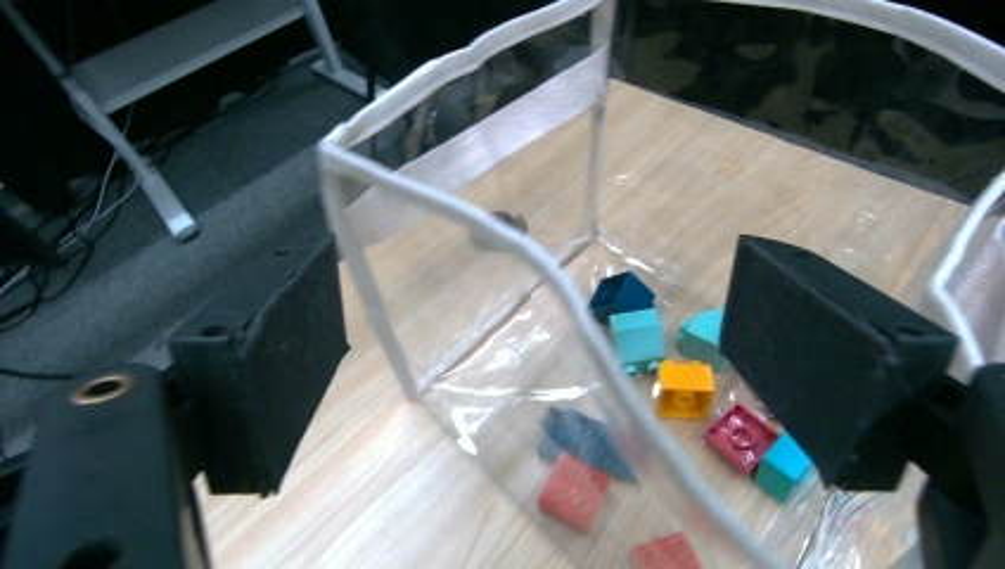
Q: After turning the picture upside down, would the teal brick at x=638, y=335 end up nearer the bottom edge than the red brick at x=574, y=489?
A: yes
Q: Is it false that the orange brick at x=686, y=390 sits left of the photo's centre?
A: yes
